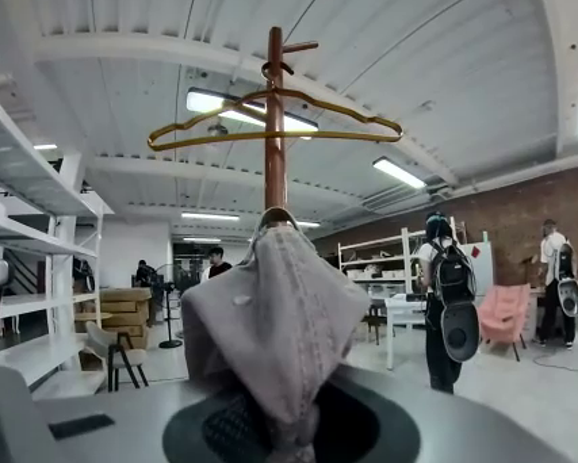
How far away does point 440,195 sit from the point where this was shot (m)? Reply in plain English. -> Its depth is about 3.32 meters.
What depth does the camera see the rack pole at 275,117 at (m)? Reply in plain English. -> 0.34 meters.
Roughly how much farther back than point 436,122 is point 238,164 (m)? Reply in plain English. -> About 1.14 meters further away.
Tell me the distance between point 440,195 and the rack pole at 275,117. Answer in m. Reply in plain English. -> 4.16 meters or so.
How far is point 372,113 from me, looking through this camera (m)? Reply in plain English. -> 2.09 meters from the camera.
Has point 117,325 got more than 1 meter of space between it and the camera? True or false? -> True.
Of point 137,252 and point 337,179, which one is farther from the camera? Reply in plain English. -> Point 137,252 is further away.
